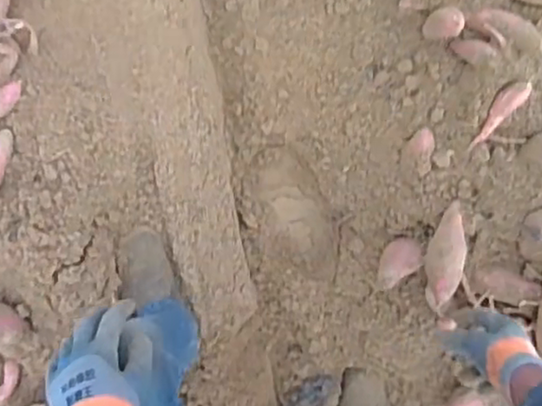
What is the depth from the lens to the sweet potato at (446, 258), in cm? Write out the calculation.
Edge pixels: (455, 201), (437, 315)
Real size parallel to the image plane ≈ 20.6 cm
Apparent size = sqrt((455 - 437)^2 + (315 - 201)^2) = 115 px
Focal length ≈ 660 px
Depth = focal length * real size / apparent size = 660 * 20.6 / 115 = 118.2 cm
